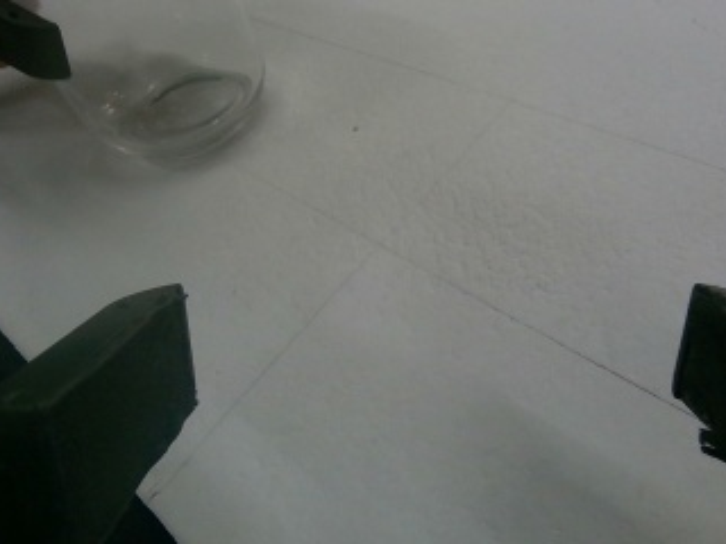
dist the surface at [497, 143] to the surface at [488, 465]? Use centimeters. Around 12.6 centimeters
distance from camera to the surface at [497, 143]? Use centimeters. Around 20.0 centimeters
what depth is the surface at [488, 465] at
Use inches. Around 5.3 inches
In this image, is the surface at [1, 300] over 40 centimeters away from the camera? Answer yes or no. No
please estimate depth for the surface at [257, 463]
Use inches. Around 5.8 inches
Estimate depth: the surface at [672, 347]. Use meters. Around 0.141 meters
